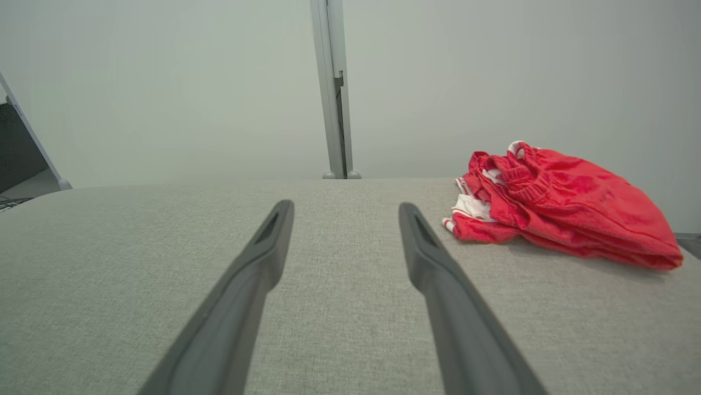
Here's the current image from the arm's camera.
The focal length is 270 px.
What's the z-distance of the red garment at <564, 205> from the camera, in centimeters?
24cm.
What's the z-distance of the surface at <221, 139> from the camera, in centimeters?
74cm.
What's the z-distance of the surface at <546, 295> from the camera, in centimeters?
22cm.
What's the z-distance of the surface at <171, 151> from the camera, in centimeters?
78cm.
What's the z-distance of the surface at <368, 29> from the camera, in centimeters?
58cm.
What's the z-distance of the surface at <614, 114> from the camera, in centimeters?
60cm.
